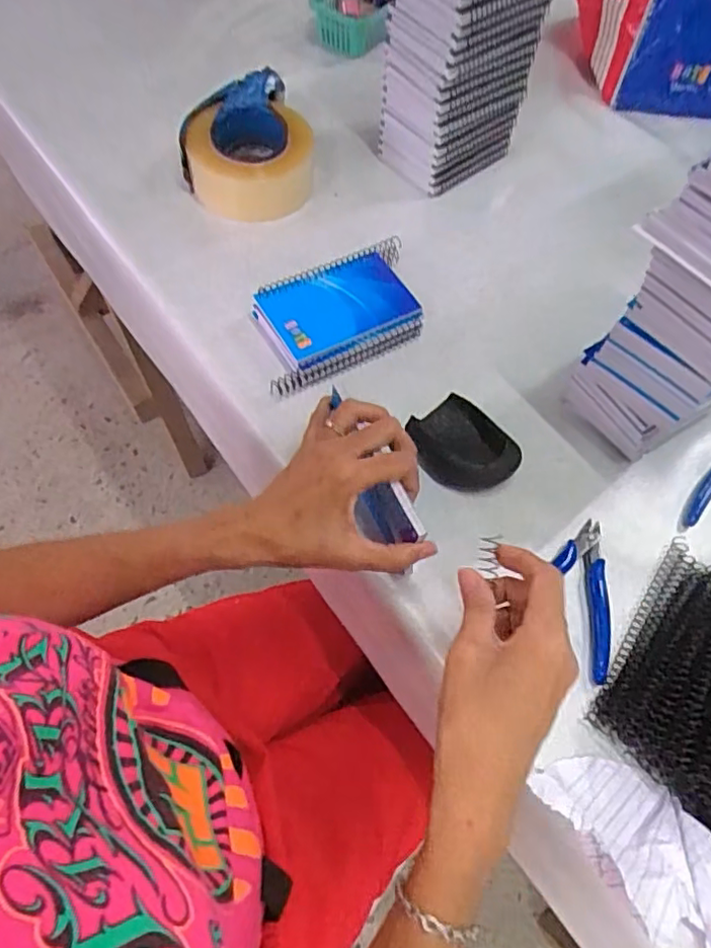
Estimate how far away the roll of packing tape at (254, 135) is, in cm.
62.7
